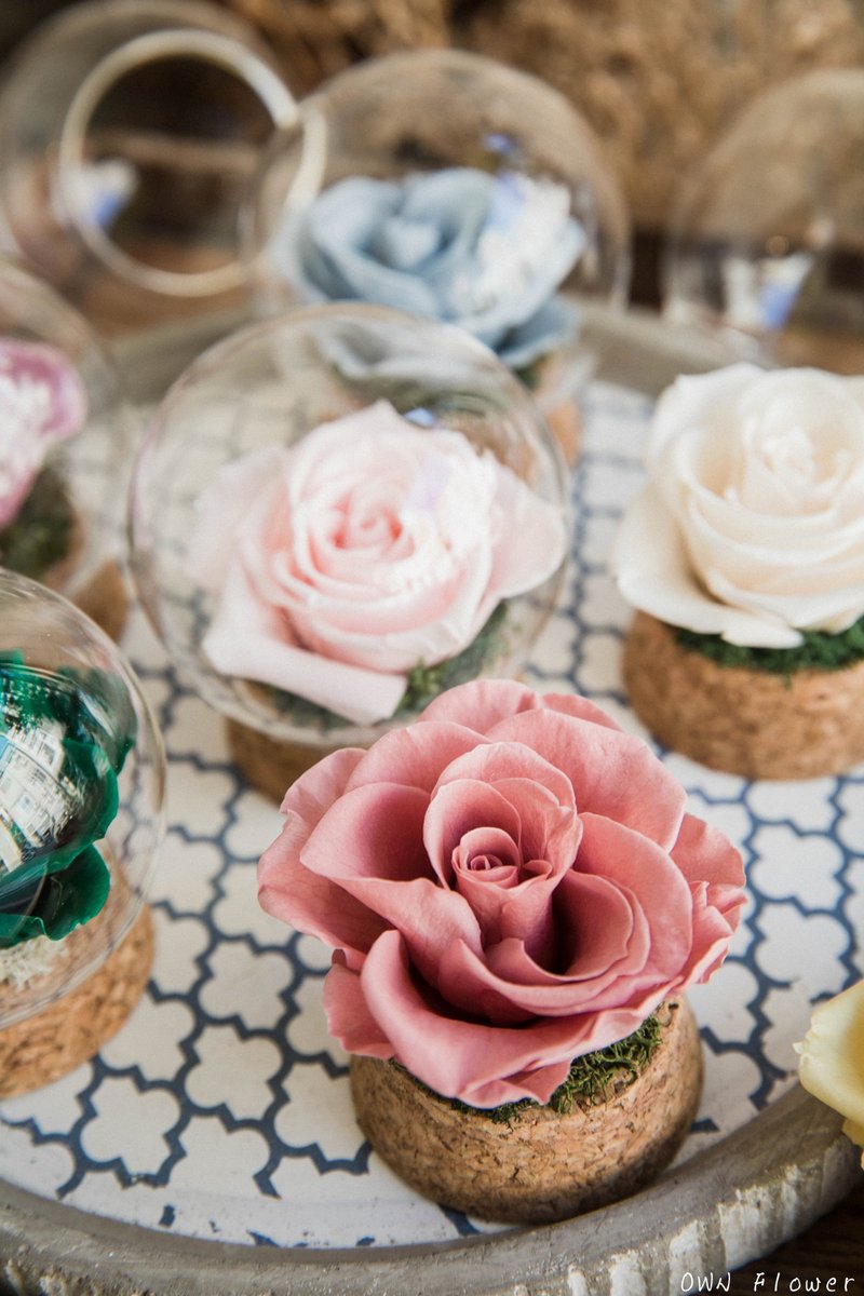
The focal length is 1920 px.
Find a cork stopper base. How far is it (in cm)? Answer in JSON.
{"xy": [535, 1136], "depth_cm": 29.5}
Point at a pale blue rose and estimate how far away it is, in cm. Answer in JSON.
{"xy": [444, 253], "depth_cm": 40.4}
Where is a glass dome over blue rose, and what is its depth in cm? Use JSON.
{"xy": [447, 213], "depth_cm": 40.9}
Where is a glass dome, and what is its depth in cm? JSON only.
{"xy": [345, 523], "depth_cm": 33.9}
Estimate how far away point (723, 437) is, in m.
0.357
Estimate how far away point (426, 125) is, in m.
0.429
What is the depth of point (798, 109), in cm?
46.0
